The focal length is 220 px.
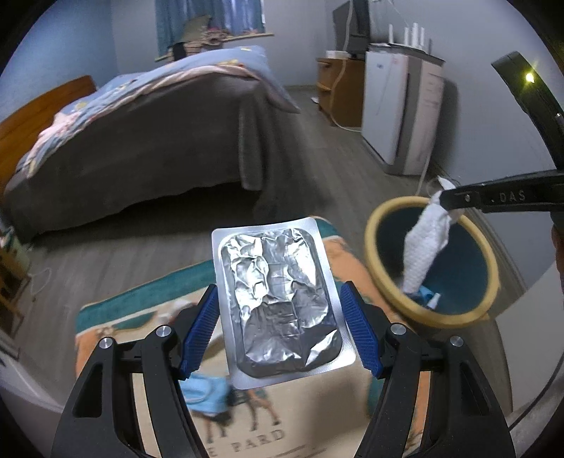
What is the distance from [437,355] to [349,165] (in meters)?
1.001

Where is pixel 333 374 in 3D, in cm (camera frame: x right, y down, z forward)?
(5.8, 16.2, 20.5)

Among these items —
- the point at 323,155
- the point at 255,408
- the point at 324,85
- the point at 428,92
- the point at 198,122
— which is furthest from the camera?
the point at 324,85

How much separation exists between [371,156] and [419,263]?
1.030m

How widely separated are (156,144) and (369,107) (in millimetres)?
978

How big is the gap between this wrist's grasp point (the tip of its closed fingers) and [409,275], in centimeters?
11.2

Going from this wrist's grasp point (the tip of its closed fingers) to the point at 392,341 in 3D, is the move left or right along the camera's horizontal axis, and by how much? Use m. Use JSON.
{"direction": "right", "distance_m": 0.041}

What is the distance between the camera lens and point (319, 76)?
4.479 feet

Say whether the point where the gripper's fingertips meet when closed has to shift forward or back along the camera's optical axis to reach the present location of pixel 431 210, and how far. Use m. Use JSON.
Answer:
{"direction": "forward", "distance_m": 0.037}

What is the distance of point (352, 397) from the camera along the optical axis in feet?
0.592

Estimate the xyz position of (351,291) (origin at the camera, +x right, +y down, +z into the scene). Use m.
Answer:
(0.034, 0.028, 0.099)

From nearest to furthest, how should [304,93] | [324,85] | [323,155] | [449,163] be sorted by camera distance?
[449,163], [323,155], [324,85], [304,93]

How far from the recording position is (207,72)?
436mm

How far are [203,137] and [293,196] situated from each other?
400mm

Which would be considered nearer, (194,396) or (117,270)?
(194,396)

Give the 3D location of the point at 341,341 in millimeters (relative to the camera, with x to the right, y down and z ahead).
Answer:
(29, 53, 95)

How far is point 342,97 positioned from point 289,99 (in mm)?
854

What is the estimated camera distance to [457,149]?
2.174 feet

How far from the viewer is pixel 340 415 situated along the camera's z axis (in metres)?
0.168

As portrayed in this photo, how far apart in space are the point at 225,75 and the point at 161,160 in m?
0.315

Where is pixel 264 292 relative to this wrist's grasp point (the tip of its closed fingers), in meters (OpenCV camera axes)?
(-0.008, -0.007, -0.032)

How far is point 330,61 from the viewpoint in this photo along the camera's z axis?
102.4cm

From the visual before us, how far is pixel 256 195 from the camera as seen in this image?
69.8 cm

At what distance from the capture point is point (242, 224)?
720mm

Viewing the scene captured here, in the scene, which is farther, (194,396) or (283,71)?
(283,71)

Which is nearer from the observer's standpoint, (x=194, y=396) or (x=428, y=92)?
(x=194, y=396)

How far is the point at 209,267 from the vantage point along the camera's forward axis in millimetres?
312
